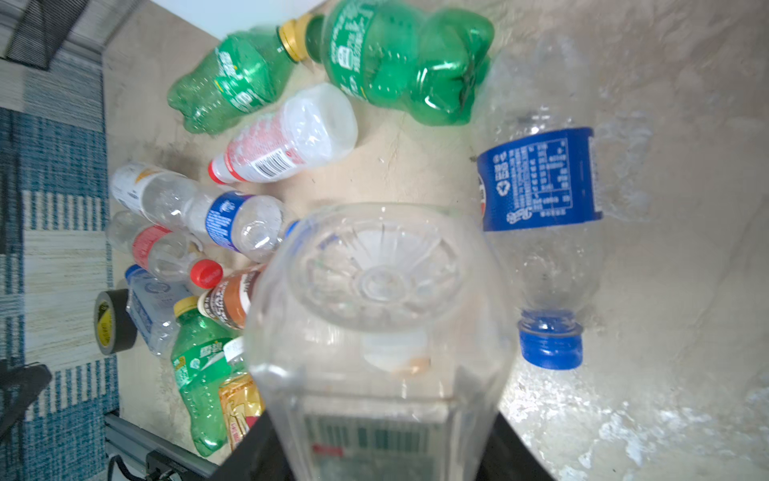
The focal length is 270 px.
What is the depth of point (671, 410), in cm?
14.6
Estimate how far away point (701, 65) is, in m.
0.140
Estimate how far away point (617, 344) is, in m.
0.157
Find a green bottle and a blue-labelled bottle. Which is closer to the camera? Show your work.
Green bottle: pixel (201, 368), depth ≈ 28.5 cm
Blue-labelled bottle: pixel (535, 104), depth ≈ 12.8 cm
Compare the depths: 12.8 < 28.5
Answer: blue-labelled bottle
